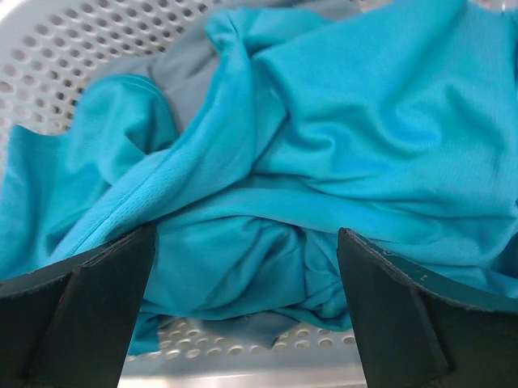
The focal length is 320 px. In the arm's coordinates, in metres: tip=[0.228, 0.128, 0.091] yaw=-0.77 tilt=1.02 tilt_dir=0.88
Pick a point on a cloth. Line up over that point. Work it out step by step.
Cloth: at (362, 124)
Spot straight below the gripper: (245, 233)
Gap right in the picture ≈ 0.057 m
Gap up in the picture ≈ 0.055 m
Picture right, in the arm's axes = (cos(yaw), sin(yaw)) = (cos(-0.77), sin(-0.77)) = (0.718, -0.696)
Picture up, in the arm's axes = (-sin(yaw), cos(yaw)) = (0.696, 0.718)
Move = gap right × picture right + gap up × picture up = 0.057 × (0.718, -0.696) + 0.055 × (0.696, 0.718) = (0.079, 0.000) m
New position = tip + move = (0.228, 0.128) + (0.079, 0.000) = (0.307, 0.128) m
Length of the move = √(0.079² + 0.000²) = 0.079 m
Lined up to begin with (within 0.02 m)? 0.079 ≥ 0.02, so no
